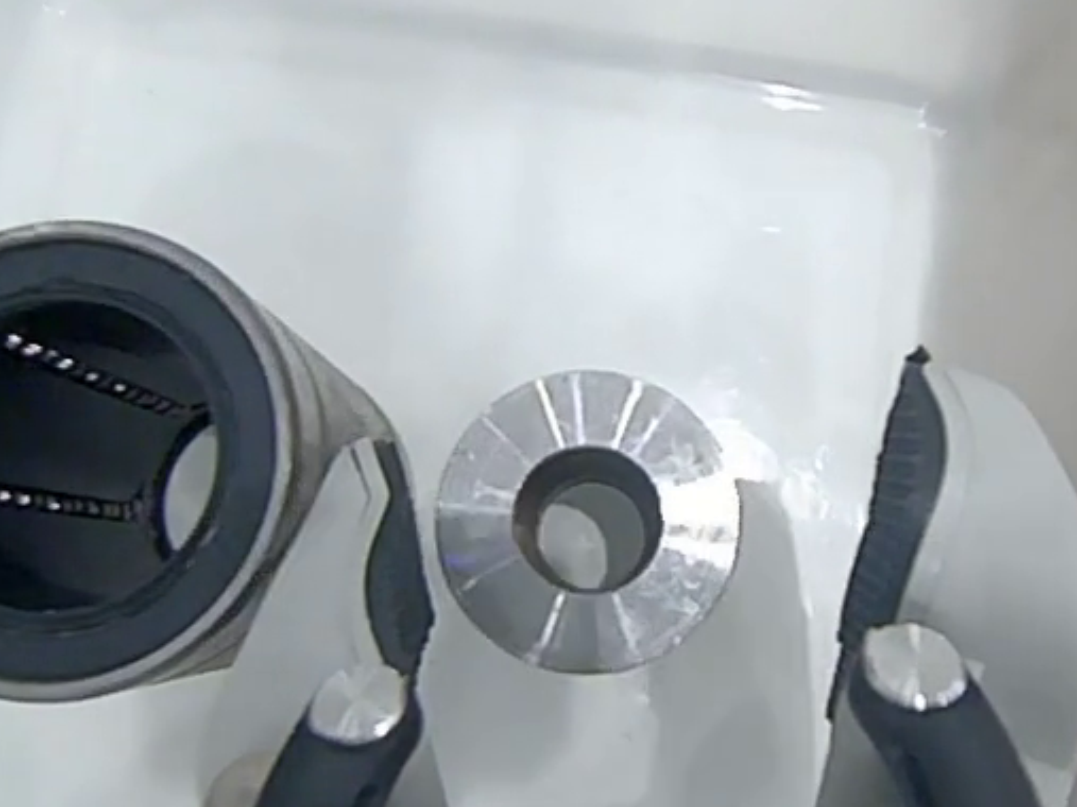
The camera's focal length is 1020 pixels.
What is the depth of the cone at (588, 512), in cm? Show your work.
Real span ≈ 3.8 cm
Endpoints: (588, 370), (588, 676)
Span in the image = 676 − 370 = 306 px
Distance = focal length × real span ÷ span in the image = 1020 × 3.8 ÷ 306 = 12.7 cm
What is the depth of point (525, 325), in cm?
18.2
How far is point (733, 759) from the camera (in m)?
0.17
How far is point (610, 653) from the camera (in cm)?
12.6
